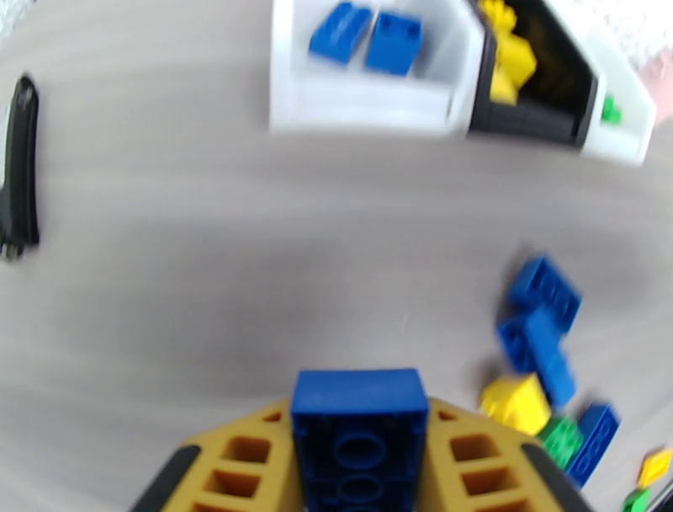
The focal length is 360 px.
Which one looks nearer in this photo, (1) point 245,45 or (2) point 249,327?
(2) point 249,327

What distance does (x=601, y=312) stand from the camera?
226mm

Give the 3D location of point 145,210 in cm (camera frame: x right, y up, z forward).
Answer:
(-12.1, 2.0, 17.7)

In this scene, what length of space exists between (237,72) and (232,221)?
0.116 m

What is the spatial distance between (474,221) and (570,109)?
139mm

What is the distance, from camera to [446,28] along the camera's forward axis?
0.633 ft

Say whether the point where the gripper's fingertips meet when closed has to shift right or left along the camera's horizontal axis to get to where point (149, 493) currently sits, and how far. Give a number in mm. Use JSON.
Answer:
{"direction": "left", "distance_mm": 39}

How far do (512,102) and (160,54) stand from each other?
265 mm

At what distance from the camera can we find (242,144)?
202 millimetres

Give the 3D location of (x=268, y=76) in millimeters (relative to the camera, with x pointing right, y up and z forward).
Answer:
(-60, 119, 222)

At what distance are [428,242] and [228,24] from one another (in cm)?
23.5

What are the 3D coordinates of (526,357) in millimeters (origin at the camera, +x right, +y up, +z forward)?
(103, -67, 183)

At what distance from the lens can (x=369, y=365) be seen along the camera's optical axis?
0.180 metres

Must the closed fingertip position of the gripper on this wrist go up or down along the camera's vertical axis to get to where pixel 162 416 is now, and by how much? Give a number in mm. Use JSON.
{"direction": "down", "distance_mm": 43}

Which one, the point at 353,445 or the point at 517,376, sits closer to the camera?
the point at 353,445

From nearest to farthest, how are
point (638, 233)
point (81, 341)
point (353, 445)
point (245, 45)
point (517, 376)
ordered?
1. point (353, 445)
2. point (81, 341)
3. point (517, 376)
4. point (245, 45)
5. point (638, 233)

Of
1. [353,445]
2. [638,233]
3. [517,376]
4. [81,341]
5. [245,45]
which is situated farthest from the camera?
[638,233]

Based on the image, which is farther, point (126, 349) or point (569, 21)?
point (569, 21)

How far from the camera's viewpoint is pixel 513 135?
216 mm

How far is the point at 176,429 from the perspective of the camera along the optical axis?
0.147m

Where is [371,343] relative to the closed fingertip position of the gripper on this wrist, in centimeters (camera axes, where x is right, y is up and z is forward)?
(0.7, -0.4, 9.4)

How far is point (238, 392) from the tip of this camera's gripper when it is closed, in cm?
9.8

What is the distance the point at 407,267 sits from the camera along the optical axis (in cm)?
20.1

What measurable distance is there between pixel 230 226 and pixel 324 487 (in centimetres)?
14.7

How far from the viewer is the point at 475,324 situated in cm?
20.0

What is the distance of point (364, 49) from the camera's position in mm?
239

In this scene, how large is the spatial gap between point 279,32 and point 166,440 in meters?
0.220
